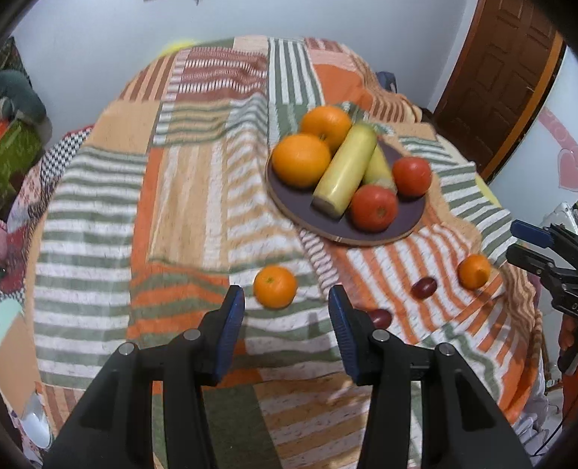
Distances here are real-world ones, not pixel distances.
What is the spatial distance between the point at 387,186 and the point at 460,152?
2.113 metres

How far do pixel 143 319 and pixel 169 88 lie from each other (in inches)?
14.77

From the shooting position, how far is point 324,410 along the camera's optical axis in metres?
0.128

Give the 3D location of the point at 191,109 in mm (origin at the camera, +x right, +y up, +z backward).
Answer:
(-158, 202, -309)

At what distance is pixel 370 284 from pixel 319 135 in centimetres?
17.6

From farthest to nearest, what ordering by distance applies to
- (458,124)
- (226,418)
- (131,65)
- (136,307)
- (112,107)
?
(458,124) → (131,65) → (112,107) → (136,307) → (226,418)

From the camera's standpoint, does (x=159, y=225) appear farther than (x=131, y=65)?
No

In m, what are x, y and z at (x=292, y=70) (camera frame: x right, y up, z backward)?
(0.009, 0.353, -0.402)

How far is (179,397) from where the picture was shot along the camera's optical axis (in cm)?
4.6

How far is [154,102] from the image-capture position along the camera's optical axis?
0.294 meters

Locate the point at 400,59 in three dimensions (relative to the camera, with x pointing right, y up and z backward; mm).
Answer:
(849, 1325, -1207)

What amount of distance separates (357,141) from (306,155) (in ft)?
0.190

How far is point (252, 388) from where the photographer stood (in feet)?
0.444

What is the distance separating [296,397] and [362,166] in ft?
0.718

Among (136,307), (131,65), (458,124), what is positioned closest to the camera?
(136,307)

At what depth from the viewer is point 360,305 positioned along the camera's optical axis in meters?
0.176

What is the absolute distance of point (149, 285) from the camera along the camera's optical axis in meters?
0.161

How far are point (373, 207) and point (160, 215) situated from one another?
0.204 metres

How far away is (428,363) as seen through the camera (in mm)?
61

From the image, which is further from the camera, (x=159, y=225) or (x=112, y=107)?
(x=112, y=107)

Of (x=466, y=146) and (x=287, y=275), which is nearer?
(x=287, y=275)

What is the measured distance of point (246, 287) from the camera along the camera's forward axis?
7.54 inches

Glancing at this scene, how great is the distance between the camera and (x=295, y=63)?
415mm
